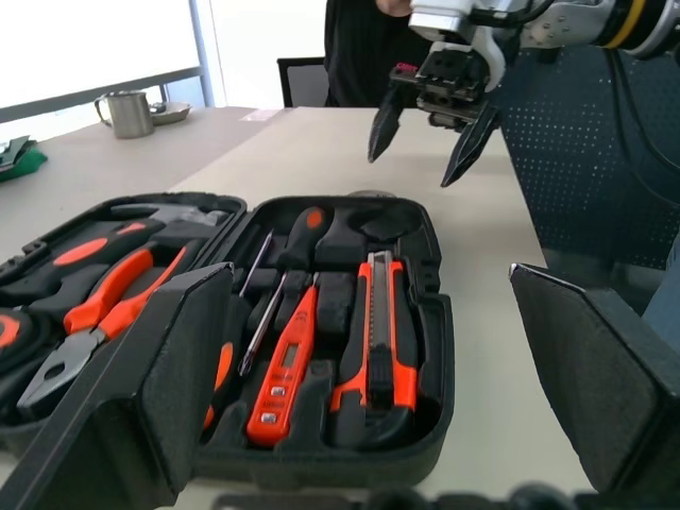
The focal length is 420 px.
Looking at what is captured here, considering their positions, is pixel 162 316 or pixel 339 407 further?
pixel 339 407

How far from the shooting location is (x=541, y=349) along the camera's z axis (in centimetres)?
8.8

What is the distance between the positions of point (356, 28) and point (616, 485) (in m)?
0.936

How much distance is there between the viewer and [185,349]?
7.3 cm

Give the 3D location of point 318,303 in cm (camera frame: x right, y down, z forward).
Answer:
(-1.3, 2.6, 24.1)

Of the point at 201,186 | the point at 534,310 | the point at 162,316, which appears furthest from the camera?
the point at 201,186

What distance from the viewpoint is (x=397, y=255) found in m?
0.288

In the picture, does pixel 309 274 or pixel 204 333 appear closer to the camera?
pixel 204 333

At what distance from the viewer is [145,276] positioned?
0.282m

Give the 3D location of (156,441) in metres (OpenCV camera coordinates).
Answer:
(-0.028, 0.028, 0.063)

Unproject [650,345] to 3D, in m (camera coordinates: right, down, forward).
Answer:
(0.048, 0.014, 0.064)

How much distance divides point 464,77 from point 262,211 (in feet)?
0.633

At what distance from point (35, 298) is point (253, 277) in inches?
5.35

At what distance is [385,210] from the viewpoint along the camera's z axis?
350 millimetres

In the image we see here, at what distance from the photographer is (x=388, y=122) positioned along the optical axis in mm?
380

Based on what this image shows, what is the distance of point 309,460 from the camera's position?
15.5 centimetres

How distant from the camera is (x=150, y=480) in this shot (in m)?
0.066

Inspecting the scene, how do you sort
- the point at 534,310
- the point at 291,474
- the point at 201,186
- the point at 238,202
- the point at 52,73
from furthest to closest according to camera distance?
the point at 52,73 → the point at 201,186 → the point at 238,202 → the point at 291,474 → the point at 534,310

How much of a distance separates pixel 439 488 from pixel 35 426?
170 mm

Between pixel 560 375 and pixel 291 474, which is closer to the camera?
pixel 560 375

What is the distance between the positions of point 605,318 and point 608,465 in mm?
24

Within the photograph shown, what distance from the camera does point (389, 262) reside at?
283mm

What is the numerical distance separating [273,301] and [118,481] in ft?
0.615
